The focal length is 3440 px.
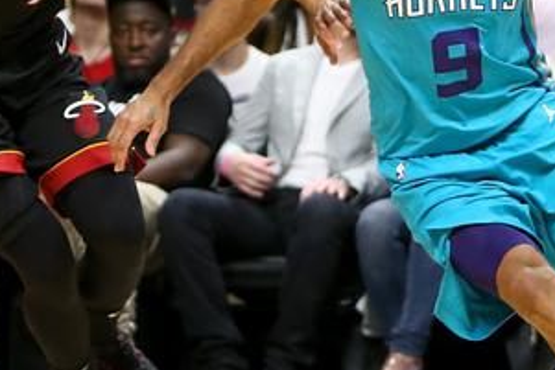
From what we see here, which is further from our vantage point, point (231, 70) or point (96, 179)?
point (231, 70)

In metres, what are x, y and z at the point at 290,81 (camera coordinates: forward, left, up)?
(13.10, -0.05, 0.39)

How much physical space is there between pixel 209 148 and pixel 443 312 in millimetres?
4465

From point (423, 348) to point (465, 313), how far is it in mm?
3558

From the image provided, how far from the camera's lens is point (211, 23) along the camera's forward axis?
828cm

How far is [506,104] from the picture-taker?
8.25m

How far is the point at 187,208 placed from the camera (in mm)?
12348

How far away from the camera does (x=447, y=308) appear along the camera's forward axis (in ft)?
27.3

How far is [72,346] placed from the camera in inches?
343

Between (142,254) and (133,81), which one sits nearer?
(142,254)

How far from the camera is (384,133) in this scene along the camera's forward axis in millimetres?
8461

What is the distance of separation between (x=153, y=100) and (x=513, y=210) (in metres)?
0.88

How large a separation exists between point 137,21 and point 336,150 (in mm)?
906

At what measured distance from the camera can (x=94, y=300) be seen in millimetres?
8912

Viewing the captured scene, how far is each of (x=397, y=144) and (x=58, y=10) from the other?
3.73 ft

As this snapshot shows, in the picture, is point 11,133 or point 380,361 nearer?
point 11,133

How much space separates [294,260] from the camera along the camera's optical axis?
1218 cm

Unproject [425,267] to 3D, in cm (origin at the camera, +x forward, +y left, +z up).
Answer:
(1177, -50, -28)

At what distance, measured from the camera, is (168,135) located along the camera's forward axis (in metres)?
12.8

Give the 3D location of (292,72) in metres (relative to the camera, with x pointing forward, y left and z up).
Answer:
(13.14, -0.06, 0.43)

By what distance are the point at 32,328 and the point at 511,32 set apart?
148cm
